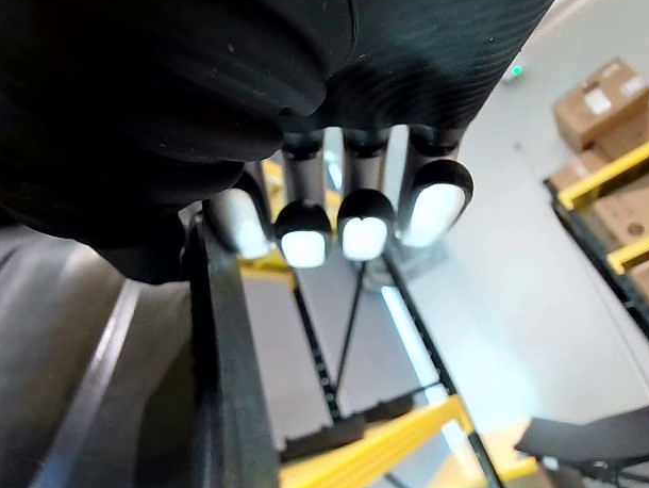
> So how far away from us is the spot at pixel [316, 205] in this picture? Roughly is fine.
13 centimetres
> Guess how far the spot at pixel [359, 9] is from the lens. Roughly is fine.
6 centimetres
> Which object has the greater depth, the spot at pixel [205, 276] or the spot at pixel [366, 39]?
the spot at pixel [205, 276]
